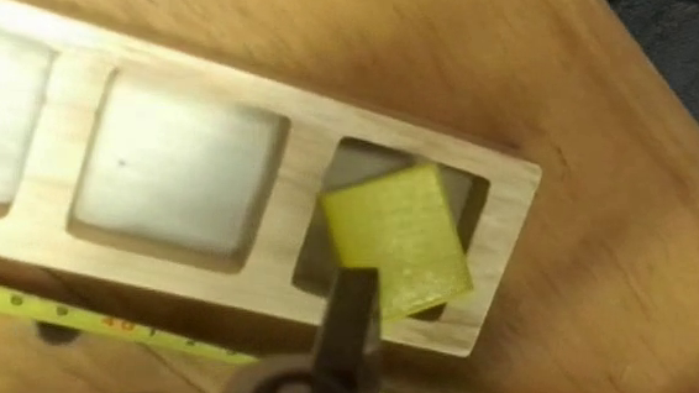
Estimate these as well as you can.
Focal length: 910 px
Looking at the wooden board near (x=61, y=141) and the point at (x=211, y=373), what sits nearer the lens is the wooden board near (x=61, y=141).
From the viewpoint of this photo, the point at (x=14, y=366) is 22cm away.
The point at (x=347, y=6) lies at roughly 21cm from the camera.
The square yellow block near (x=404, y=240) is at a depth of 21cm.
